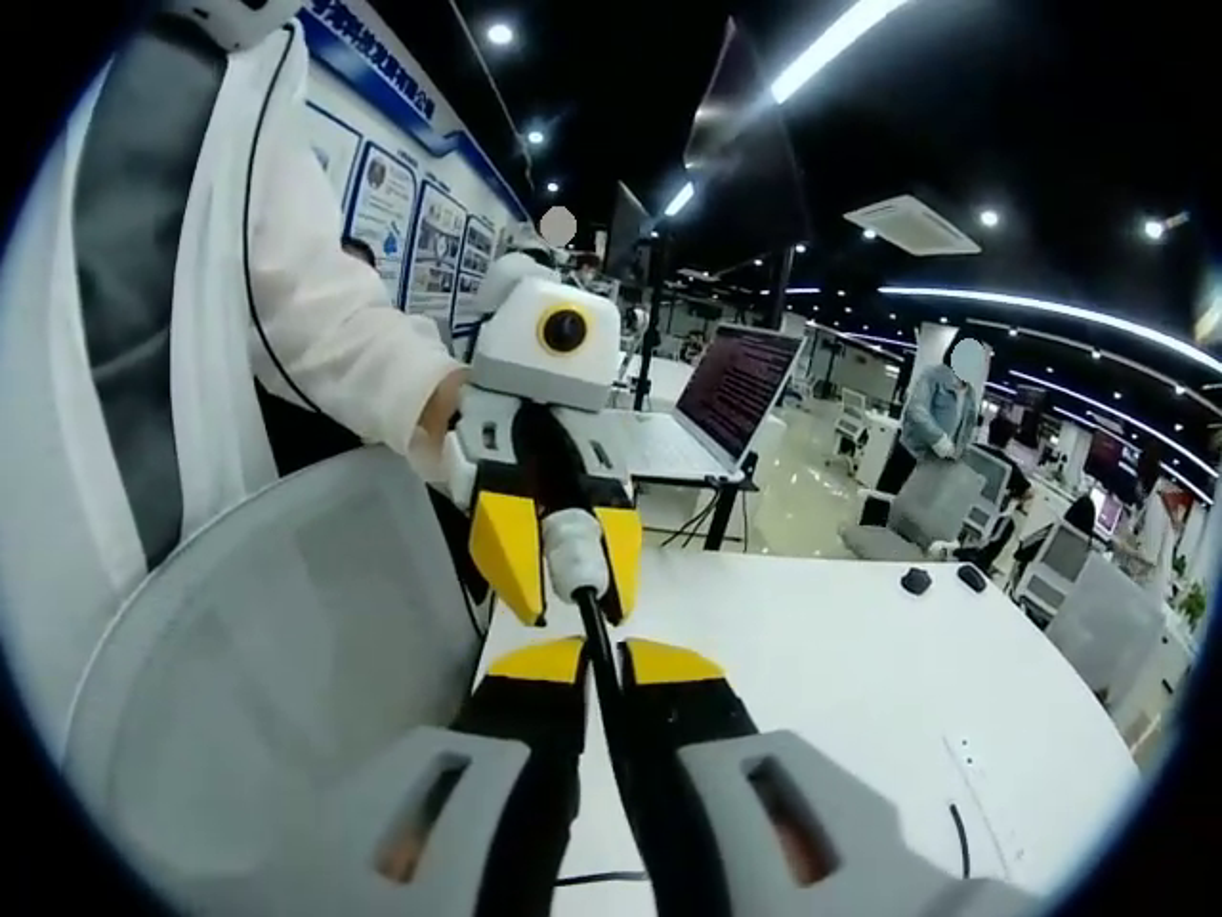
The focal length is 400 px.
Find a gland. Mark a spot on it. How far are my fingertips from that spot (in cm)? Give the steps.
Where the fingertips would meet: pixel (623, 644), depth ≈ 12.5 cm
Gland: pixel (575, 554), depth ≈ 12.8 cm
Ahead = object depth − fingertip depth = 12.8 − 12.5 = 0.3 cm
Right of the fingertips ≈ -1.6 cm
Down from the fingertips ≈ -3.1 cm
Straight-line distance = √(ahead² + right² + down²) = √(0.3² + (-1.6)² + (-3.1)²) = 3.5 cm
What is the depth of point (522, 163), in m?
3.32
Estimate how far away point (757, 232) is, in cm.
53.7
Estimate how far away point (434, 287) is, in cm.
273.2
